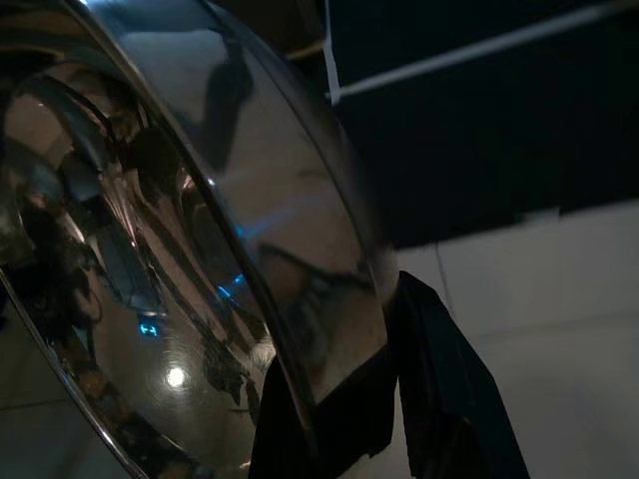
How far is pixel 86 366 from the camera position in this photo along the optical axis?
209 millimetres

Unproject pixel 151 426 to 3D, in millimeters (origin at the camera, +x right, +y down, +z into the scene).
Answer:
(-81, 92, 193)

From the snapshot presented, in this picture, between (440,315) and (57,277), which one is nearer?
(440,315)

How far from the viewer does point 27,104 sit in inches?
5.65

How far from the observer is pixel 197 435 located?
6.99 inches

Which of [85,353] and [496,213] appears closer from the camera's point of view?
[85,353]

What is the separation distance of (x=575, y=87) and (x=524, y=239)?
416 millimetres

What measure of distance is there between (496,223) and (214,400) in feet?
2.543

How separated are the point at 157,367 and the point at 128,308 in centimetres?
3.5

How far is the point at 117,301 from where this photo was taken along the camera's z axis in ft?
0.680

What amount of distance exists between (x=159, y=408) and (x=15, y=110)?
140 mm

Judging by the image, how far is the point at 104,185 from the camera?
0.164 m

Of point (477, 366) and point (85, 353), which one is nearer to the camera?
point (477, 366)

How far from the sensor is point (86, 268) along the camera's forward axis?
0.635ft

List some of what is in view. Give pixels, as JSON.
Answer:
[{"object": "bowl", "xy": [189, 248]}]

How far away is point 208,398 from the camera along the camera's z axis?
0.175 m

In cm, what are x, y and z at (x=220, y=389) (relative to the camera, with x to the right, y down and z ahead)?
(-4.2, 6.5, 17.0)

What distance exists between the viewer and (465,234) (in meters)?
0.831
